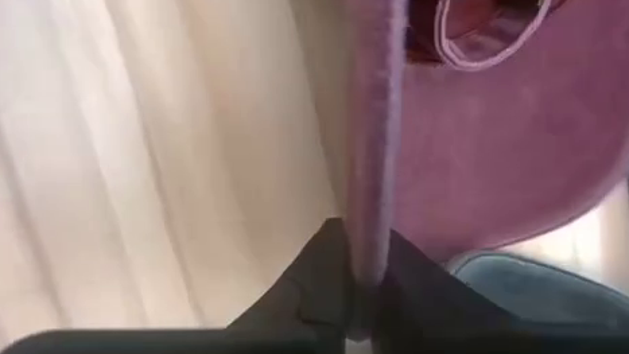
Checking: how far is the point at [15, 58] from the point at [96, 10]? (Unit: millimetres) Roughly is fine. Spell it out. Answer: twenty-six millimetres
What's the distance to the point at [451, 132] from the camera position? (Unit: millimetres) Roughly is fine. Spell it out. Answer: one hundred fifty-six millimetres
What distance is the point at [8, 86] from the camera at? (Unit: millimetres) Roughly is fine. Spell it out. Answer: one hundred twenty-two millimetres
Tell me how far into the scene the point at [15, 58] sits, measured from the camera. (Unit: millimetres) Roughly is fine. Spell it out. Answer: one hundred twenty-one millimetres
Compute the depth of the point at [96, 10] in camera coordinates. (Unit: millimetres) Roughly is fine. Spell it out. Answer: one hundred twenty-six millimetres
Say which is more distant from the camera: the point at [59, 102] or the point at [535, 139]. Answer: the point at [535, 139]
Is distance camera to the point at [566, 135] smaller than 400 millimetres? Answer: yes
